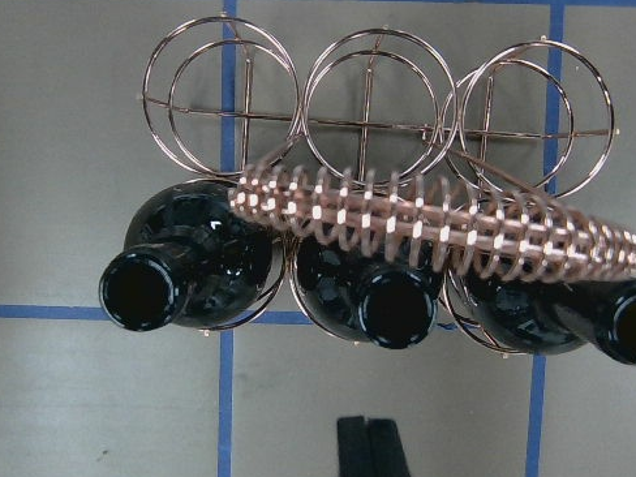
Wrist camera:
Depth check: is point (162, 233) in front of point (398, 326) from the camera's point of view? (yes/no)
No
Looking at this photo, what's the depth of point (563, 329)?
10.1 in
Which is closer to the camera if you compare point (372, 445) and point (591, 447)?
Point (372, 445)
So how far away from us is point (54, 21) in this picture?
17.2 in
